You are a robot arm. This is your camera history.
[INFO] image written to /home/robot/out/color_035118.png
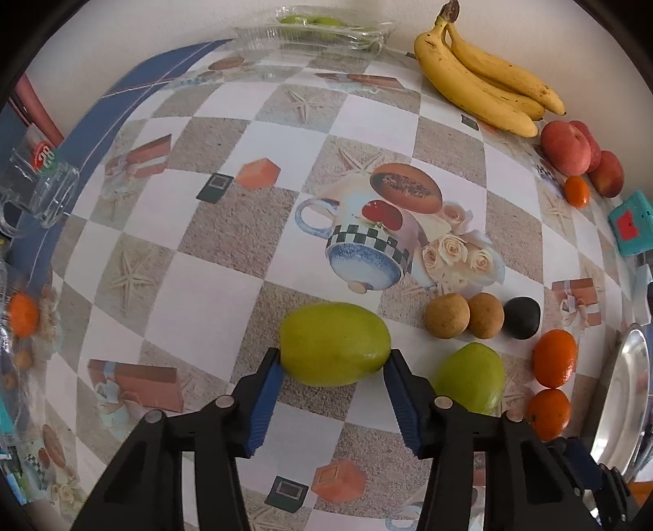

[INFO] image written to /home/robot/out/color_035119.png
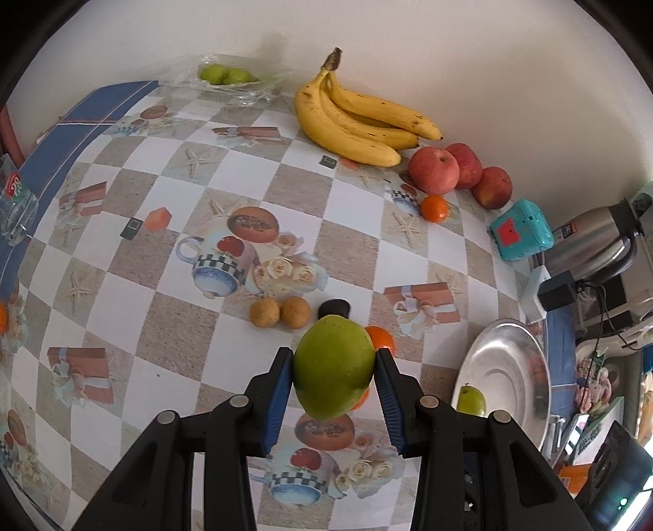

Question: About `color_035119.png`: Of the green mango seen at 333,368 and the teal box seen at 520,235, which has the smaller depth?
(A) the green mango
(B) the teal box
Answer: A

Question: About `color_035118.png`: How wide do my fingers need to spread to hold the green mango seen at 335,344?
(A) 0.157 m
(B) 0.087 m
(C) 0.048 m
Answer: C

